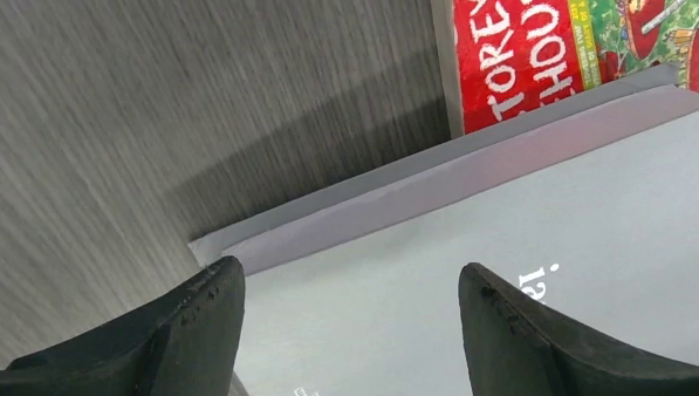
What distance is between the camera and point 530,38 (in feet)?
0.65

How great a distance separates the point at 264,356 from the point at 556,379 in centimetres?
13.4

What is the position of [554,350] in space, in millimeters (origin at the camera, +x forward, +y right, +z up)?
(78, 32, -24)

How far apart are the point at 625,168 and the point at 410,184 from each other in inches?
3.14

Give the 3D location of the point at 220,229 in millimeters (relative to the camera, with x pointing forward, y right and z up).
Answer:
(203, -51, -13)

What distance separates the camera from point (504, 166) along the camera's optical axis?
183 millimetres

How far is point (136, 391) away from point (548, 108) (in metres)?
0.19

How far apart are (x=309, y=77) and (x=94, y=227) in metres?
0.10

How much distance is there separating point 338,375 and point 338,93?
113 millimetres

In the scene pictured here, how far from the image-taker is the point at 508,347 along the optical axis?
97 mm

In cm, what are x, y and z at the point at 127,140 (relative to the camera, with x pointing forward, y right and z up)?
(17.8, -7.8, 2.0)

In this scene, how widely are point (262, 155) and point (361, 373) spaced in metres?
0.10

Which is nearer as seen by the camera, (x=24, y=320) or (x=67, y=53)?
(x=67, y=53)

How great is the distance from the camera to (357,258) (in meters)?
0.17

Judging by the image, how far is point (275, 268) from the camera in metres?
0.17

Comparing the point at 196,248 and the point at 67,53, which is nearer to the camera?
the point at 67,53

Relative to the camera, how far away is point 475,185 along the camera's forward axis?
179 millimetres

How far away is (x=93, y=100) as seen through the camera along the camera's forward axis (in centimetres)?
16.9

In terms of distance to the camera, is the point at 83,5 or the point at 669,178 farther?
the point at 669,178

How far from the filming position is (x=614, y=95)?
20.6 centimetres

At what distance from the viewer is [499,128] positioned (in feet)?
0.68
